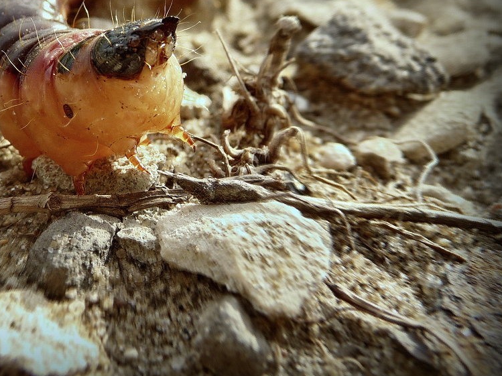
<question>Distance from camera: which is greater, the white rock at 13,334 or the small pebble at 379,155? Return JSON.</question>
<answer>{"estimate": "small pebble"}</answer>
<question>what's the real distance the thin branch at 67,203 to the white rock at 13,334
(in metres) Return JSON.</question>
<answer>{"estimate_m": 0.016}</answer>
<question>If I'm looking through this camera, how far away is the thin branch at 67,203 in metres? Return JSON.</question>
<answer>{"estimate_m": 0.060}</answer>
<question>Depth reading at the gray stone at 250,251 in metres? Return JSON.</question>
<answer>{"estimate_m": 0.053}</answer>
